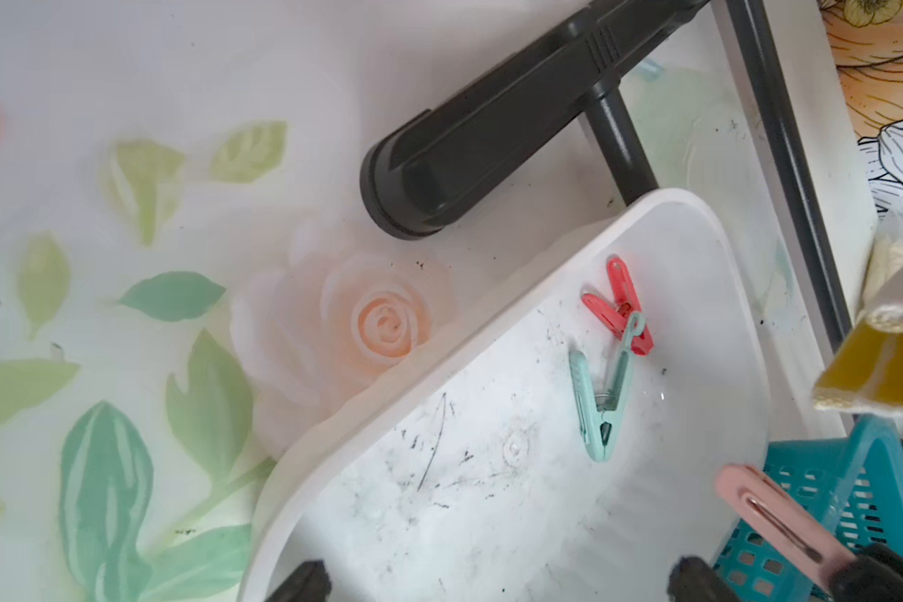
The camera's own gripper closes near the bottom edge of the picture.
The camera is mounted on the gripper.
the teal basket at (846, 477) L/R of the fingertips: right
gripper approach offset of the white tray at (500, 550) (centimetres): 9.7
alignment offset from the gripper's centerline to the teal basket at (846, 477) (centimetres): right 15.8; down 7.2
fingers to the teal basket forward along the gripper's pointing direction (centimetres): 10.3
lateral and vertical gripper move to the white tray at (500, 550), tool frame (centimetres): left 0.3; down 11.0
